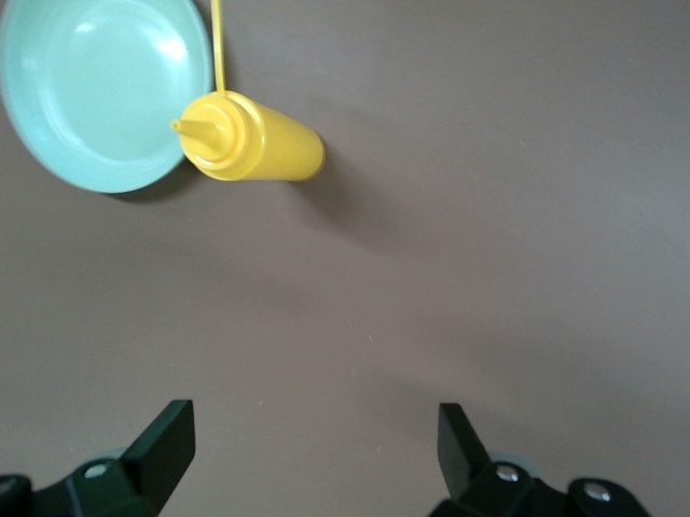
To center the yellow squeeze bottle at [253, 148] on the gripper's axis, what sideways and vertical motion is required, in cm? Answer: It's 3.8 centimeters left and 11.1 centimeters up in the gripper's frame.
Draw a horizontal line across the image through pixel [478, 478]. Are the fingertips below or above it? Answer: The fingertips appear above pixel [478, 478] in the image.
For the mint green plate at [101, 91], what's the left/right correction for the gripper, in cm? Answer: That's 20.9 centimeters left.
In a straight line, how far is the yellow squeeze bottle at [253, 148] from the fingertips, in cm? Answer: The gap is 13.6 centimeters.
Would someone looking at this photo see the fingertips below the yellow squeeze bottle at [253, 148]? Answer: Yes.
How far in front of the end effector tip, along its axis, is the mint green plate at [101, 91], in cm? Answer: 23.4 centimeters more.
